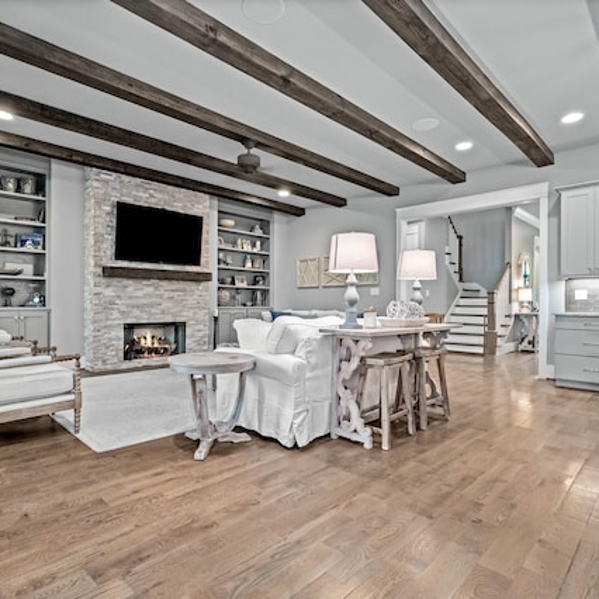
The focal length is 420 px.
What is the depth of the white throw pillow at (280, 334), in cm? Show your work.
Edge pixels: (288, 316), (274, 354)
Physical span ≈ 28.9 cm
Apparent span = √((288 - 274)² + (354 - 316)²) = 40 px
Depth = focal length × physical span / apparent span = 420 × 28.9 / 40 = 303.4 cm
